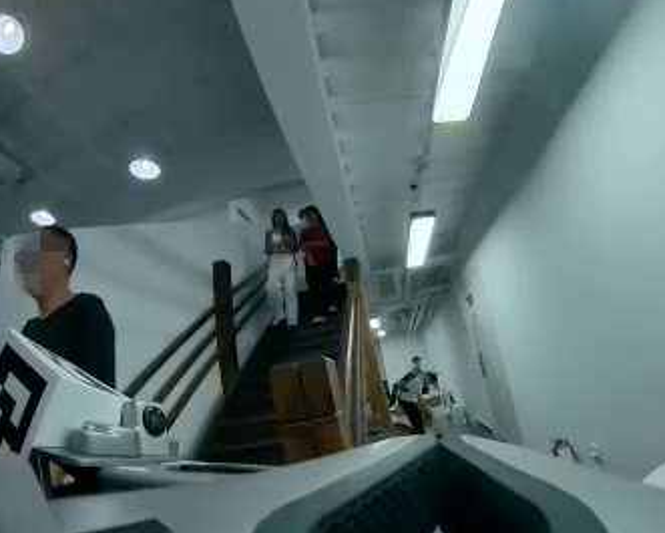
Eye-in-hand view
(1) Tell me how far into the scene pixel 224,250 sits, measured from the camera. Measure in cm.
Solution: about 383.6 centimetres
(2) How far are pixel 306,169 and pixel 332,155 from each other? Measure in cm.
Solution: about 17.8 centimetres
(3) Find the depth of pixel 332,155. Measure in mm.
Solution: about 1672 millimetres
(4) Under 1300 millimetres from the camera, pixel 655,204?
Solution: yes
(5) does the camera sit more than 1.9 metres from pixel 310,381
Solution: no
